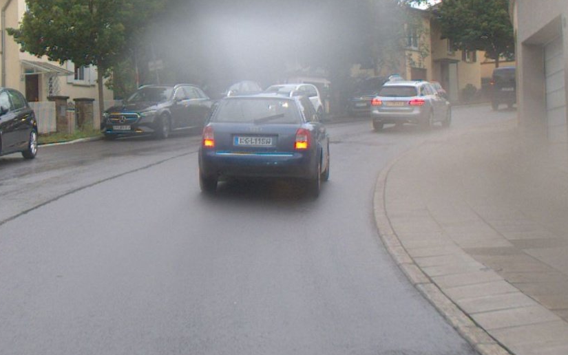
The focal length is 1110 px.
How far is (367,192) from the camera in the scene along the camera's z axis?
16.8 m

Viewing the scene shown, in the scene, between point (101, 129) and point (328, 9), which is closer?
point (101, 129)

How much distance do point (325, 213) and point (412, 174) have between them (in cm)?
569

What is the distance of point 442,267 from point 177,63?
32.1m

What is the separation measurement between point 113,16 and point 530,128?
16.3 m

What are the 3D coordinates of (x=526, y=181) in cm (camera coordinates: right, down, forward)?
(350, 3, 1683)

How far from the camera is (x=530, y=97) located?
64.0ft

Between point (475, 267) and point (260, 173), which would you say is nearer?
point (475, 267)

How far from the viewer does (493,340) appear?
23.5ft

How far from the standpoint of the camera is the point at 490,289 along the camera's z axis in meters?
8.67

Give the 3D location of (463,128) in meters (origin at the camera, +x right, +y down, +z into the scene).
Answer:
(5.17, -1.37, 33.36)

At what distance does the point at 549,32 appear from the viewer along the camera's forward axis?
1708cm

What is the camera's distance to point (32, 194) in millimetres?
15337

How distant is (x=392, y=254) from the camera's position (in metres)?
10.8

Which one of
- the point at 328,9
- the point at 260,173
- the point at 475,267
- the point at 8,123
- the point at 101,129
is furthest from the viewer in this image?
the point at 328,9

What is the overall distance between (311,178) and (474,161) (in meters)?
6.84

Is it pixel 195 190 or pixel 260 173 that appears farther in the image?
pixel 195 190

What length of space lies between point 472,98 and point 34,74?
43.2 meters

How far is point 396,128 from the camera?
1393 inches

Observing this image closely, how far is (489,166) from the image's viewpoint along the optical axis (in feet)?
64.7

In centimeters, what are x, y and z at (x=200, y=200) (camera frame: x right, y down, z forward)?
(-115, 30, 1521)

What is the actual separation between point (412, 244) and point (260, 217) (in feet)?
14.0

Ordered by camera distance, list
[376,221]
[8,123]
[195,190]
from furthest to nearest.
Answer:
[8,123], [195,190], [376,221]
